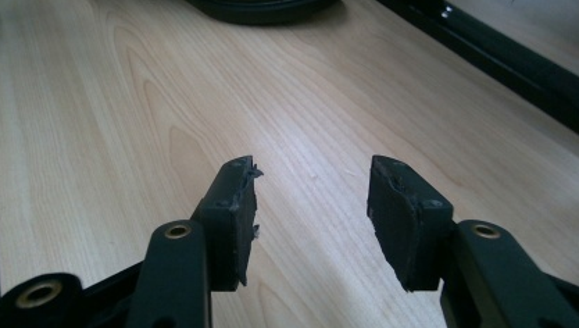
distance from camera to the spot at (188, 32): 27.3cm
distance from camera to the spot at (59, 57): 27.1cm
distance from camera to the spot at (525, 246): 16.0cm
